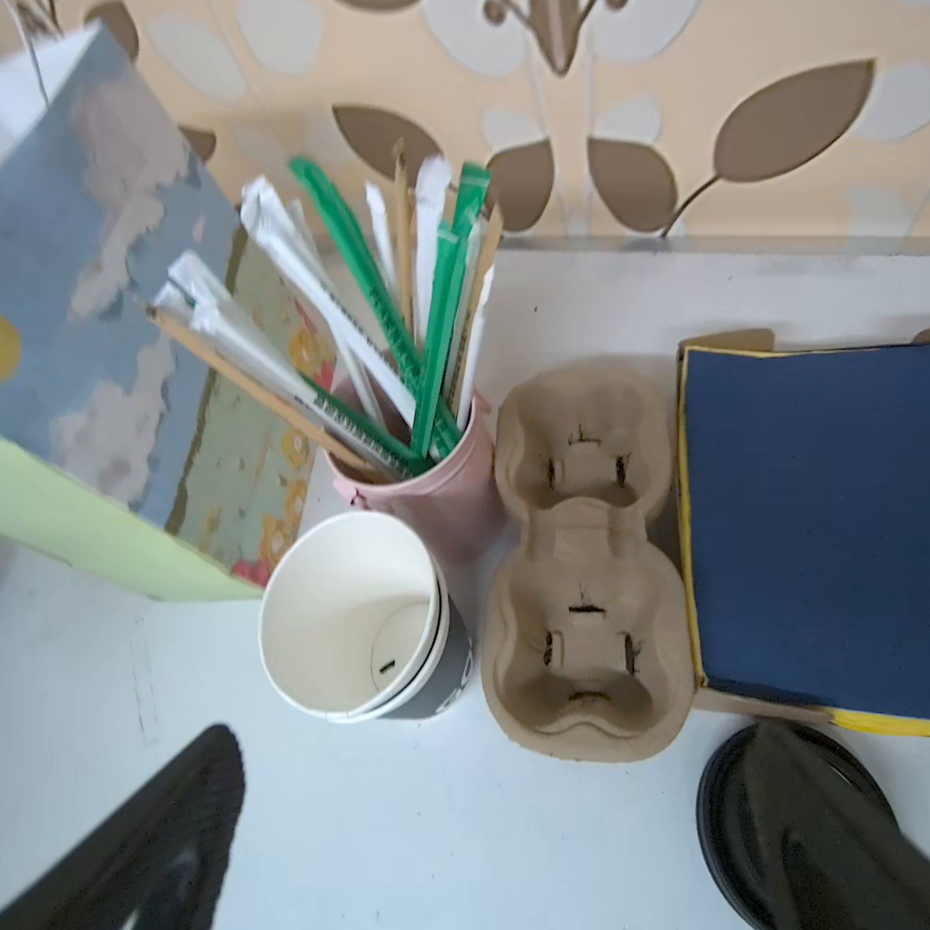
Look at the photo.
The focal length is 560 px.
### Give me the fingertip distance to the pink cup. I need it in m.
roughly 0.243 m

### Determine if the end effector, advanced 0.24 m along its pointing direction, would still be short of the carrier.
nope

